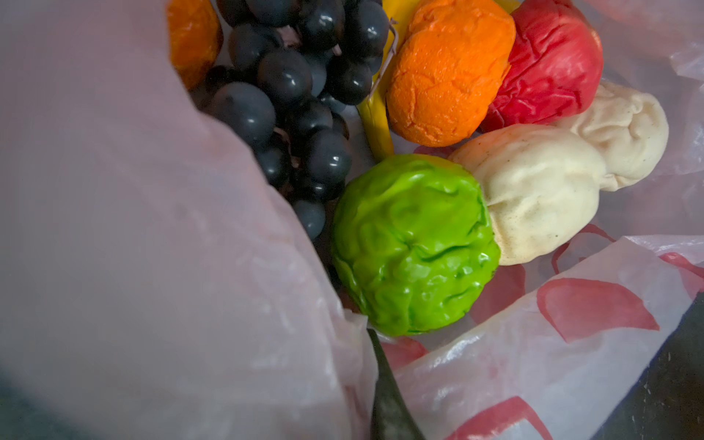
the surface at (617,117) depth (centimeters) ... 13.9
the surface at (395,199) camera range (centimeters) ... 9.1
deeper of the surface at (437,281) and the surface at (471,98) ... surface at (471,98)
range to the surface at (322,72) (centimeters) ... 9.9
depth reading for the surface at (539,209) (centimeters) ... 10.7
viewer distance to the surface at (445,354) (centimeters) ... 9.5
